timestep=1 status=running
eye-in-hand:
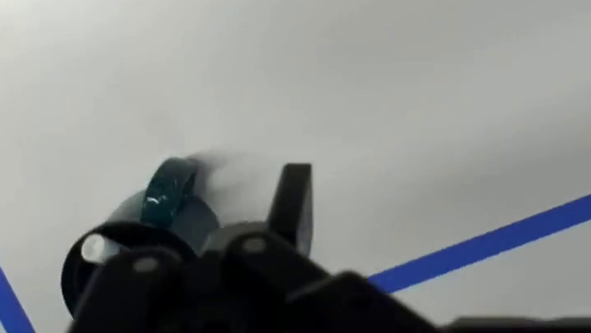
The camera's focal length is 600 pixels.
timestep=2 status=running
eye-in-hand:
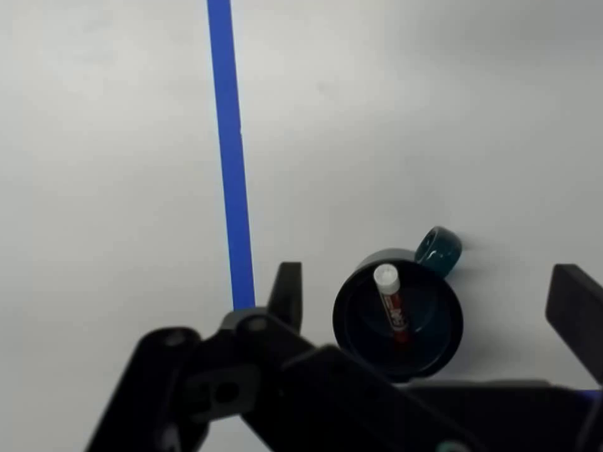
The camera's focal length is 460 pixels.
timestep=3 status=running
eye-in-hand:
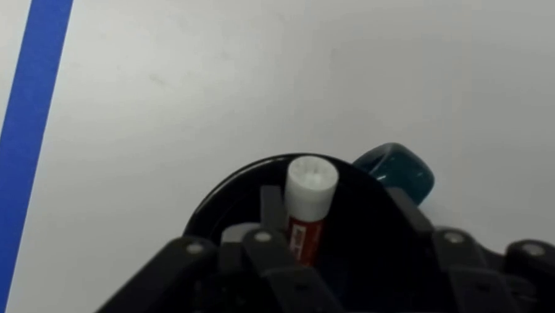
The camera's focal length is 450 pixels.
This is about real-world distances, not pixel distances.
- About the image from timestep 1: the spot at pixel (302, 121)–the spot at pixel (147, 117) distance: 13 cm.
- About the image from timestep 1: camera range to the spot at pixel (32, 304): 58 cm.
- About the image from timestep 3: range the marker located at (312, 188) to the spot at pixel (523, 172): 19 cm.
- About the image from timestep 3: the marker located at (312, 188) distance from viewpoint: 16 cm.
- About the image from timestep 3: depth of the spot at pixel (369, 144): 28 cm.
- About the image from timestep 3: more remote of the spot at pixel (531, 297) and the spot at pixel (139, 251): The spot at pixel (139, 251).
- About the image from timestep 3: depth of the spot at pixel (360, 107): 28 cm.
